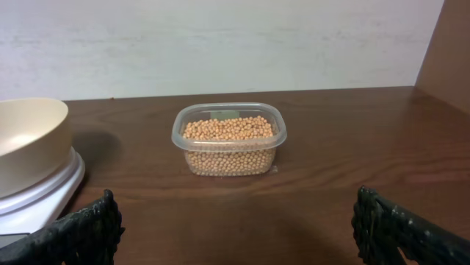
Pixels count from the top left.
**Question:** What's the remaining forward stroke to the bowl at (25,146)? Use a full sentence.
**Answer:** Ignoring sideways offset, the bowl at (25,146) is ahead of the fingertips along the gripper's axis by 5.6 inches.

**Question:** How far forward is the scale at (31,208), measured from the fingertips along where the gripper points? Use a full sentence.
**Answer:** In the gripper's forward direction, the gap from the tips to the scale at (31,208) measures 5.5 inches.

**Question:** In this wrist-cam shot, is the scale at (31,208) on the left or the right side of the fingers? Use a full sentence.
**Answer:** The lateral correction needed for the scale at (31,208) is to the left.

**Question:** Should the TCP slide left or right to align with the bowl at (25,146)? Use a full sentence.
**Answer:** In the photo, the bowl at (25,146) is found to the left of the gripper.

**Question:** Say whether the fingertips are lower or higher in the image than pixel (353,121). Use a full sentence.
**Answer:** In the image, the fingertips appear lower than pixel (353,121).

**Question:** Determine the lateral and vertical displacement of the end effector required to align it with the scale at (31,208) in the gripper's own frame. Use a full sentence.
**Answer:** Aligning the claw with the scale at (31,208) in the end effector's frame takes 9.3 inches left and 4.9 inches down.

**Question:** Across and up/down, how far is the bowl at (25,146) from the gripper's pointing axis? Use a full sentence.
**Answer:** The alignment correction needed for the bowl at (25,146) in the gripper frame is 8.5 inches left and 1.8 inches down.

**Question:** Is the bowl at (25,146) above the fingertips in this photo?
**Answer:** Yes.

